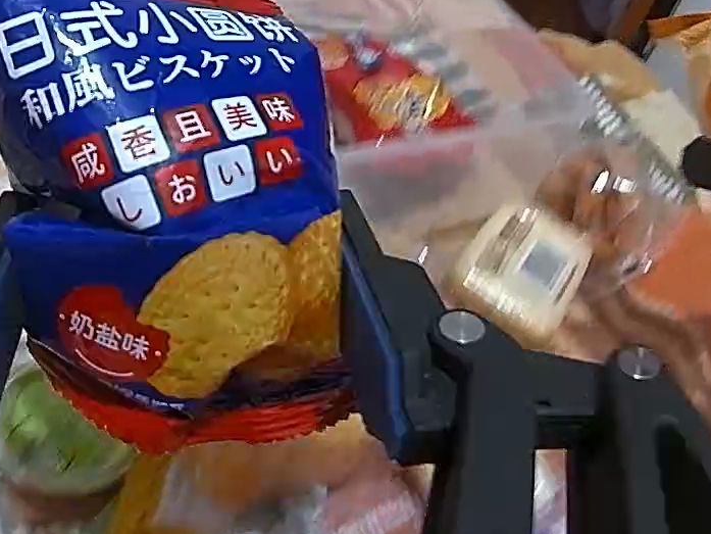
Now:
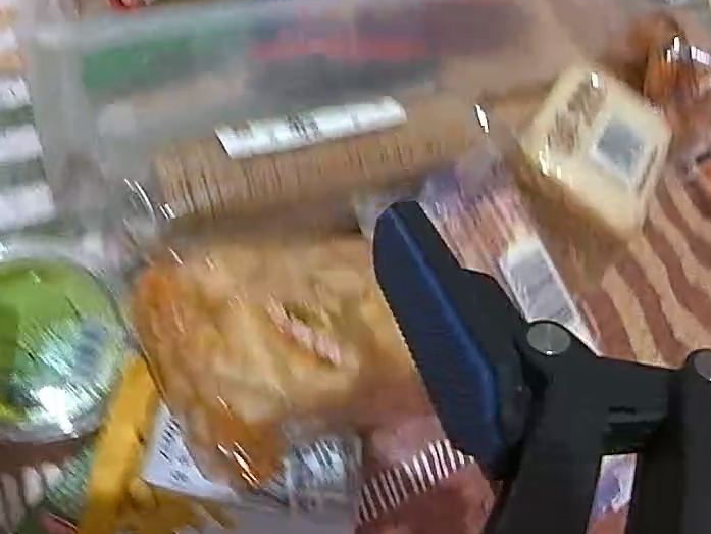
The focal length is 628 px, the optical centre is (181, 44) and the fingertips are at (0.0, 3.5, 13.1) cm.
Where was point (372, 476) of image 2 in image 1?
[333, 527]
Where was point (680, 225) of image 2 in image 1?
[609, 326]
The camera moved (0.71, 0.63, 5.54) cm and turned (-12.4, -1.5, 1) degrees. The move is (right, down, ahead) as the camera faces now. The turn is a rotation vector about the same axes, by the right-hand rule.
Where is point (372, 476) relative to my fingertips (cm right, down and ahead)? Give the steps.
Match in image 1: (333, 527)
Lens distortion: too large to triangulate
Estimated depth: about 13.9 cm
Right of the camera: about 5.4 cm
Down from the camera: about 12.1 cm
Offset = (right, down, depth) - fingertips = (5.4, 12.1, 13.9) - (0.0, 3.5, 13.1) = (5.4, 8.6, 0.8) cm
Between the fingers? no
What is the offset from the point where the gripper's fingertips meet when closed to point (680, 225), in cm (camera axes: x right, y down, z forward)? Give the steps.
Match in image 1: (609, 326)
Lens distortion: too large to triangulate
Estimated depth: about 19.4 cm
Right of the camera: about 21.1 cm
Down from the camera: about 7.6 cm
Offset = (right, down, depth) - fingertips = (21.1, 7.6, 19.4) - (0.0, 3.5, 13.1) = (21.1, 4.1, 6.3) cm
Between the fingers? no
